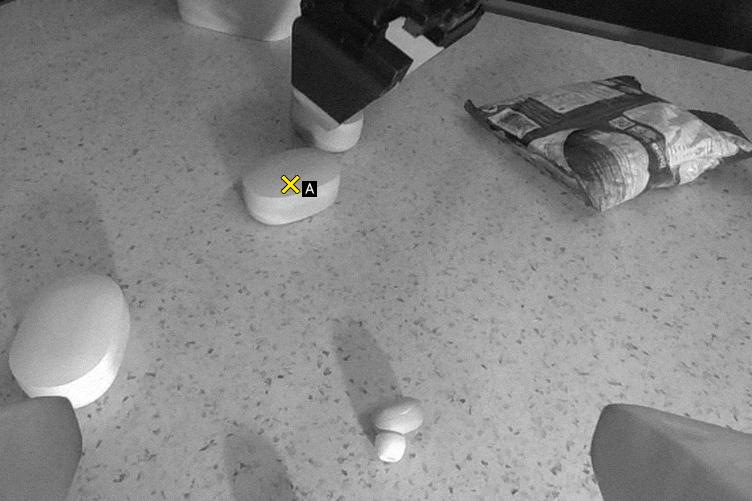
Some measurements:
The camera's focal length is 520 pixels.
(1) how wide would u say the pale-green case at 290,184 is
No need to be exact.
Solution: 2 inches
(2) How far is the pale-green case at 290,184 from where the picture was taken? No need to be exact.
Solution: 11 inches
